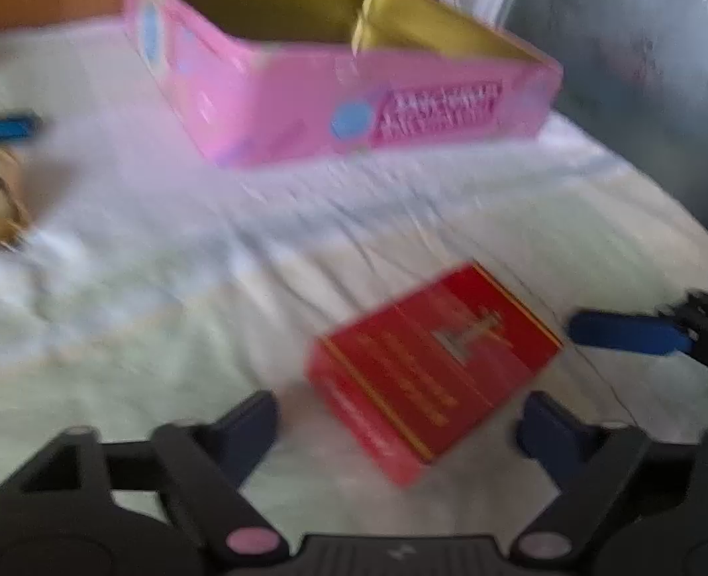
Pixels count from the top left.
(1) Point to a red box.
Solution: column 432, row 370
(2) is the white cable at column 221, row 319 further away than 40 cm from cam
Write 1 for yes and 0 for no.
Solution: No white cable in view.
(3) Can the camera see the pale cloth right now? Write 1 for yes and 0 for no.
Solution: 1
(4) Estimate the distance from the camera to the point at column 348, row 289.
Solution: Around 20.8 cm.
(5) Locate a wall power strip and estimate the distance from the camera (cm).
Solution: Not in the image.
